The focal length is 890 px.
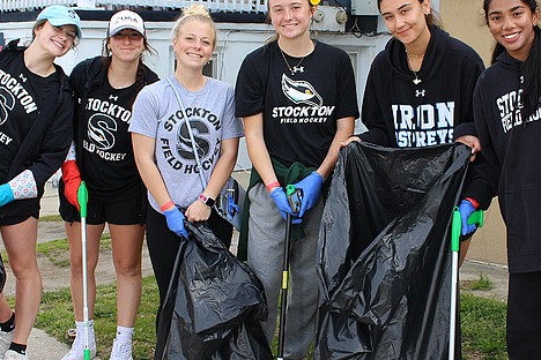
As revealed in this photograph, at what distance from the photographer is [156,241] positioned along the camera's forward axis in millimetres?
4102

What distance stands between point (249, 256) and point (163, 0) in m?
6.88

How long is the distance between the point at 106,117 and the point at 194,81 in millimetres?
492

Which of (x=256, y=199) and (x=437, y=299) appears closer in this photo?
(x=437, y=299)

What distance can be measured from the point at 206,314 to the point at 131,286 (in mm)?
815

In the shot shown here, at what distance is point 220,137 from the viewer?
4087 millimetres

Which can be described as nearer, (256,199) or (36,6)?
(256,199)

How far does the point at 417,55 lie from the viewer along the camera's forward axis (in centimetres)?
370

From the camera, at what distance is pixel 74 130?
14.3 ft

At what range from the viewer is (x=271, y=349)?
4106mm

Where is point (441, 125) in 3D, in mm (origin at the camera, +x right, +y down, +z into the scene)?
(720, -232, 3719)

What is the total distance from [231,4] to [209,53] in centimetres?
703

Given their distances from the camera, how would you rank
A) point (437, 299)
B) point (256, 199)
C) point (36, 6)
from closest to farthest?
point (437, 299) → point (256, 199) → point (36, 6)

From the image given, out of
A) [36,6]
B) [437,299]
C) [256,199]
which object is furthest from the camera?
[36,6]

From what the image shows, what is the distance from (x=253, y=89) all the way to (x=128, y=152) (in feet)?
2.49

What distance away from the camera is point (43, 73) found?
428cm

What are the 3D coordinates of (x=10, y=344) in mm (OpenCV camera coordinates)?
(-1281, 814, 4451)

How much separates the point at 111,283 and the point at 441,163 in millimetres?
3340

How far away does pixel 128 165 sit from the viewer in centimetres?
427

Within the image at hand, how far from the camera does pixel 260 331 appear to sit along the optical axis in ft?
12.7

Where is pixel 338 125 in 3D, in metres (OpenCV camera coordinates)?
(0.30, -0.24, 3.93)

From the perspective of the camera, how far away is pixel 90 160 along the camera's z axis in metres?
4.30

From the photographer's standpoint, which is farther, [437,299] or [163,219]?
[163,219]
